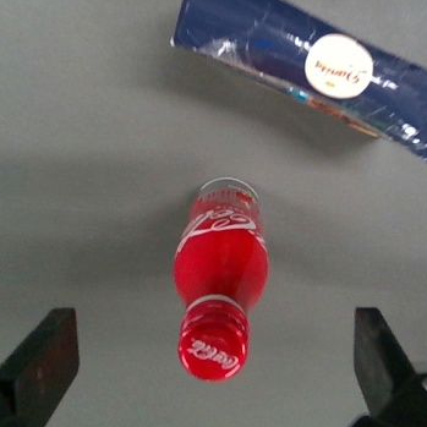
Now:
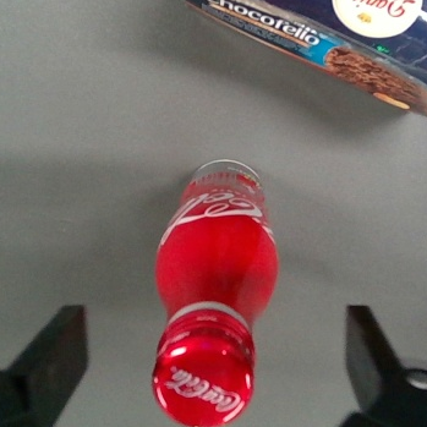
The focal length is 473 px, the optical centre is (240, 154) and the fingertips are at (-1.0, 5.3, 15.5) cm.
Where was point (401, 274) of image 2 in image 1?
[375, 271]
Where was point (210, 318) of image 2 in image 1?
[217, 306]
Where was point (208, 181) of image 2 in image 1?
[213, 198]
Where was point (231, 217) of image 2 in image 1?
[232, 230]
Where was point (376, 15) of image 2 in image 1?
[338, 82]
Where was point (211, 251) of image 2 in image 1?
[216, 257]
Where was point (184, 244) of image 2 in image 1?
[195, 251]
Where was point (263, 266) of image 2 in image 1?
[256, 267]
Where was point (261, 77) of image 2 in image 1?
[256, 109]
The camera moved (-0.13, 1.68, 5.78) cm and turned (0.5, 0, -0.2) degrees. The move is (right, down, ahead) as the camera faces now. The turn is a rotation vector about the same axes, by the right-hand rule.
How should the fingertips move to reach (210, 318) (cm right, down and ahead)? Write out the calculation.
Match in image 1: (217, 306)
Lens distortion: small
With the camera's turn undone = (217, 306) rotated by (-0.5, 0, 0.2) degrees = (216, 310)
Parallax in y = 310 - 318 = -8 px, too small to triangulate
Depth ~ 13.5 cm
Right of the camera = (x - centre x) * depth / focal length = (210 - 240) * 13.5 / 473 = -0.9 cm
Down from the camera = (y - centre y) * depth / focal length = (318 - 154) * 13.5 / 473 = 4.7 cm
Offset = (right, down, depth) - fingertips = (-0.9, 4.7, 13.5) - (-1.0, 5.3, 15.5) = (0.1, -0.6, -2.0) cm
Between the fingers? yes
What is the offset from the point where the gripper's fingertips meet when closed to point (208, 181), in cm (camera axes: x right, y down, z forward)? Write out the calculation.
Match in image 1: (213, 198)
Lens distortion: small
With the camera's turn undone = (213, 198) rotated by (-0.5, 0, 0.2) degrees = (213, 202)
Parallax in y = 202 - 181 = 21 px
Pixels from centre = 202 - 154 = 48 px
Depth = (focal length * move down - pixels from centre * move ahead) / parallax = (473 * 1.68 - 48 * 5.78) / 21 = (794.64 - 277.44) / 21 = 517.2 / 21 = 24.6 cm
Right of the camera = (x - centre x) * depth / focal length = (208 - 240) * 24.6 / 473 = -1.7 cm
Down from the camera = (y - centre y) * depth / focal length = (181 - 154) * 24.6 / 473 = 1.4 cm
Offset = (right, down, depth) - fingertips = (-1.7, 1.4, 24.6) - (-1.0, 5.3, 15.5) = (-0.7, -3.9, 9.1) cm
Between the fingers? no
